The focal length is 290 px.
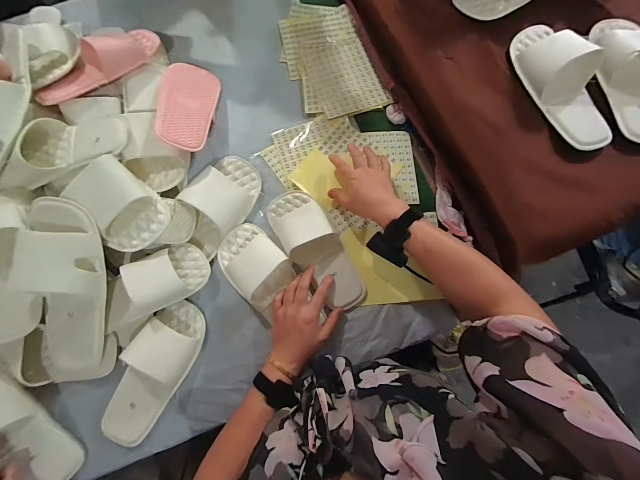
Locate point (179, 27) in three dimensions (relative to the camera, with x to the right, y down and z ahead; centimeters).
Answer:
(-31.3, -47.6, 63.9)

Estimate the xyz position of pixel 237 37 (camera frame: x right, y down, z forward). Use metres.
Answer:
(-0.183, -0.452, 0.636)

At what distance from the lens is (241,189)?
525 millimetres

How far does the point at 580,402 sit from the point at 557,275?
3.768 ft

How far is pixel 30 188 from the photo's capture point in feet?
1.584

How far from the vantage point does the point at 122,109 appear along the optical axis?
53.3 cm

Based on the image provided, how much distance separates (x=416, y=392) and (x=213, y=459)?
0.289 metres

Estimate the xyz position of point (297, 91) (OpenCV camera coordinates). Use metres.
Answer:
(-0.047, -0.315, 0.606)

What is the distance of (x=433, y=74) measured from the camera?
0.501m

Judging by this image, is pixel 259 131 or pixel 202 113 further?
pixel 259 131

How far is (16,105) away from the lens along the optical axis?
45.0 centimetres

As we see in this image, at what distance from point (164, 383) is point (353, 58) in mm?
712

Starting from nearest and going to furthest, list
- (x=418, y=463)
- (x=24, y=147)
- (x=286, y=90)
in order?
(x=418, y=463) → (x=24, y=147) → (x=286, y=90)

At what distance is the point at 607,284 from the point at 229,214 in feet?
2.975

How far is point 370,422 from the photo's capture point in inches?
11.56

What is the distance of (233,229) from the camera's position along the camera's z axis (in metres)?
0.521

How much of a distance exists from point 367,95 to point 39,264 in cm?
65.2

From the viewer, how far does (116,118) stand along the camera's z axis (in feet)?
1.539

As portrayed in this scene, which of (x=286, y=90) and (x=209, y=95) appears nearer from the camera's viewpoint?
(x=209, y=95)

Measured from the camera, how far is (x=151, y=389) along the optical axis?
459 millimetres

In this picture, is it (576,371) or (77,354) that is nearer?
(576,371)

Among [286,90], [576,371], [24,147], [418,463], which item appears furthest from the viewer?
[286,90]

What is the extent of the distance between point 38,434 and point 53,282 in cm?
23.3
